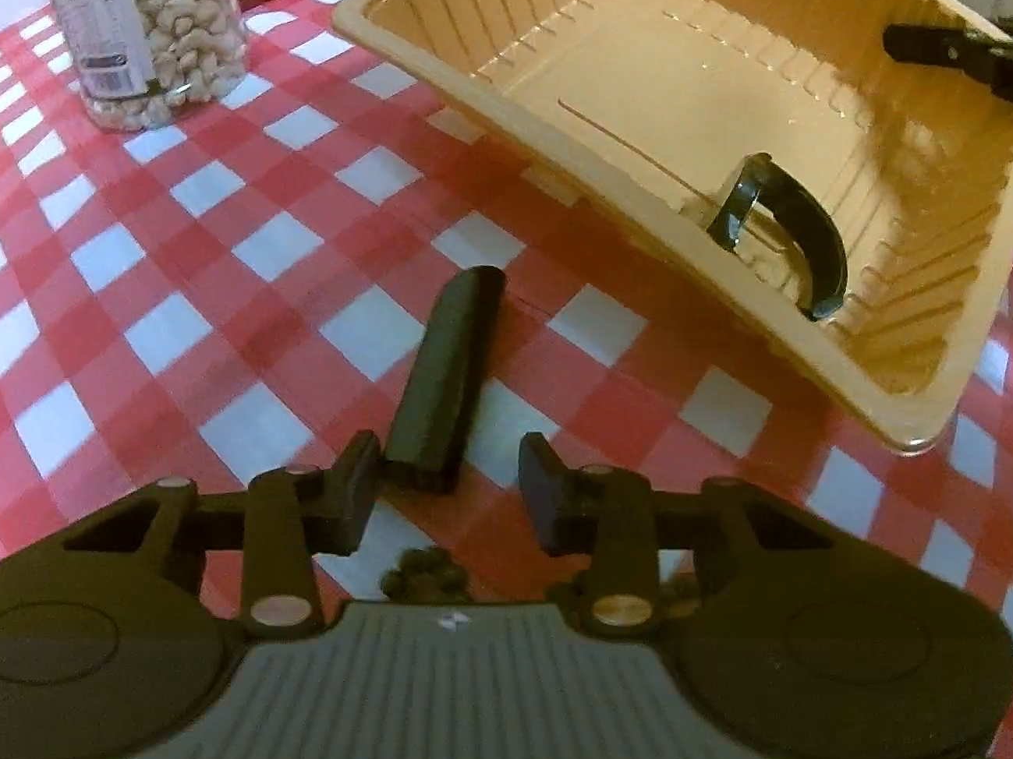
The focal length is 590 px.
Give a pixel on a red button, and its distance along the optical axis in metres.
I can't answer that: there isn't a red button in the photo.
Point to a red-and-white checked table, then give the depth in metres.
79,246, 0.220 meters
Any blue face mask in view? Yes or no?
no
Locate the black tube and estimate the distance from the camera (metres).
445,379, 0.166 meters
